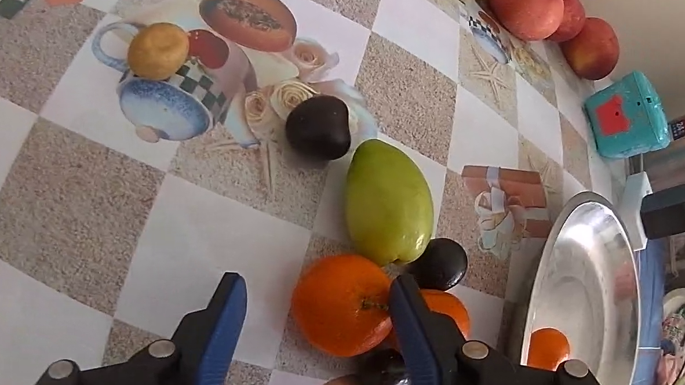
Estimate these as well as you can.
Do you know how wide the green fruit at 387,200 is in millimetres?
36 millimetres
